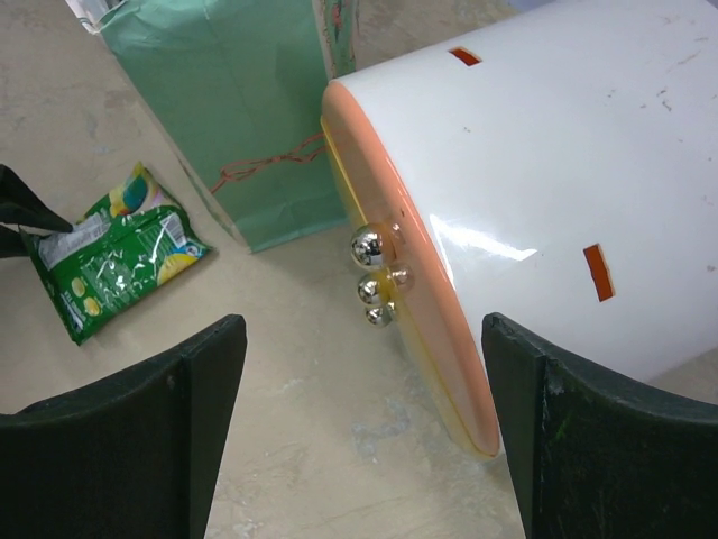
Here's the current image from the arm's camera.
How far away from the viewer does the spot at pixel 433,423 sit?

about 15.1 inches

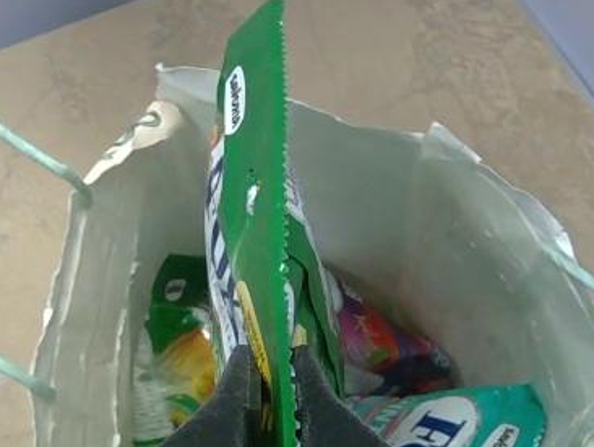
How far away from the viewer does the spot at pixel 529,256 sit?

about 9.0 inches

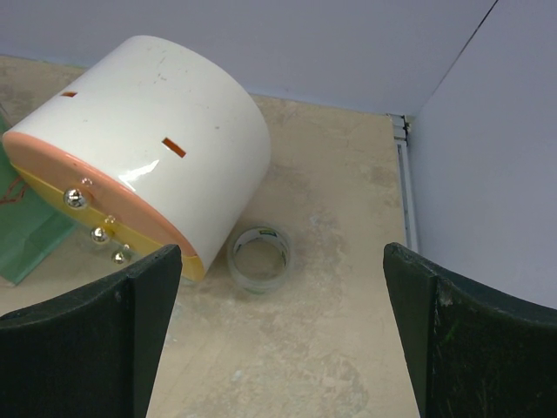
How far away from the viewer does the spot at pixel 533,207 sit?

about 14.6 inches

